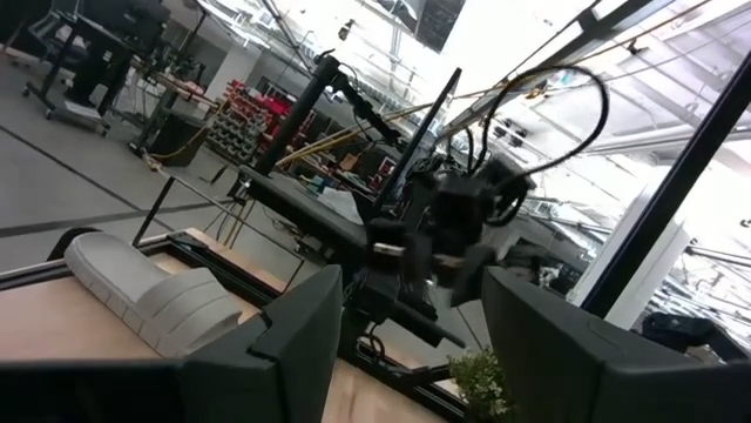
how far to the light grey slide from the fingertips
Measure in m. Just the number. 0.372
